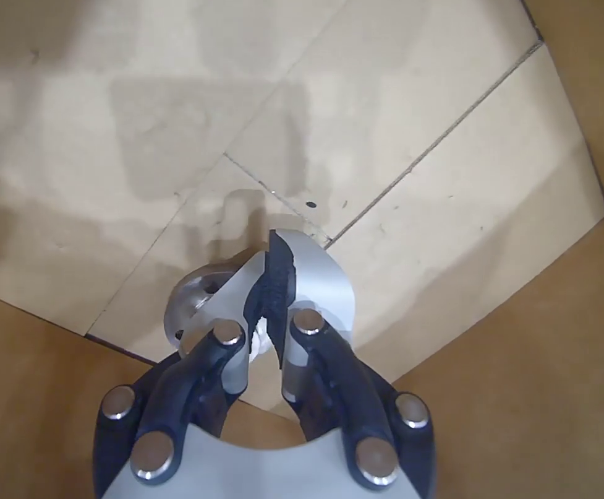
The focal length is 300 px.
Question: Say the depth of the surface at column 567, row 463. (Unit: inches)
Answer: Approximately 4.7 in.

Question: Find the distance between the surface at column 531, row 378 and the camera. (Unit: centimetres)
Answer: Approximately 14.6 cm.

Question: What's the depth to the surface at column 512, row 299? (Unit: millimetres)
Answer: Approximately 175 mm.

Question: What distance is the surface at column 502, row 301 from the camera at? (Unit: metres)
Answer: Approximately 0.180 m.

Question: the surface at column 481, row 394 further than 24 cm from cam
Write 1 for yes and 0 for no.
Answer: 0

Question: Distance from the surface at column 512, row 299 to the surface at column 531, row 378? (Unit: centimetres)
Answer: Approximately 4.5 cm.

